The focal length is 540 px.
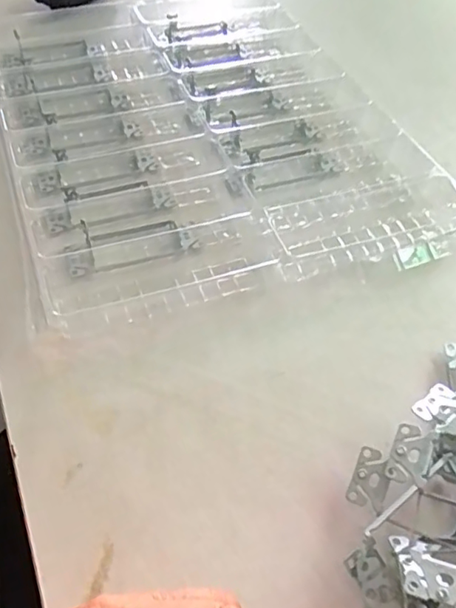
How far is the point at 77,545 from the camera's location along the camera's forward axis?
28.8 centimetres

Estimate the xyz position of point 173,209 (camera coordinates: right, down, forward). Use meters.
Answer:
(-0.046, -0.079, 0.452)

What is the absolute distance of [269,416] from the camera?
0.345 m

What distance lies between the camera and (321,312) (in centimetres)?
39.9

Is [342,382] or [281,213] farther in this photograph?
[281,213]

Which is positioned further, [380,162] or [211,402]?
[380,162]

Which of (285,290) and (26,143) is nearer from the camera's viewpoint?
(285,290)

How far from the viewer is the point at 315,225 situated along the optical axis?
44.9cm

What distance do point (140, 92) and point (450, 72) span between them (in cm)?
35.9

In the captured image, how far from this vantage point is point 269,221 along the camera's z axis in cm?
43.9

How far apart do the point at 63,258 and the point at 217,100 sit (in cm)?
22.8

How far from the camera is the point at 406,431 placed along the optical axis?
297mm

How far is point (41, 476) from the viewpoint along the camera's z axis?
312mm

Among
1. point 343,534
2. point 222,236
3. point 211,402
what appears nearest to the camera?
point 343,534

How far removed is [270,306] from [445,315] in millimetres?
129

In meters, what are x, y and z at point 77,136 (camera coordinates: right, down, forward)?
(-0.137, -0.153, 0.493)

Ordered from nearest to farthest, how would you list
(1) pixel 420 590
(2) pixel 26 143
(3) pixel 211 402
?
(1) pixel 420 590, (3) pixel 211 402, (2) pixel 26 143

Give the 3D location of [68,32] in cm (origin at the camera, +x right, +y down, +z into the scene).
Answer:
(-17.2, -29.2, 58.5)

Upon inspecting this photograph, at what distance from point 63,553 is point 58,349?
13.2cm

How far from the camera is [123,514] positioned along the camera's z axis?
0.300 m

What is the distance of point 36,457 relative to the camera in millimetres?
319

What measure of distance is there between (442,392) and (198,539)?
0.543ft

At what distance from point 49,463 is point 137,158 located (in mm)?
273
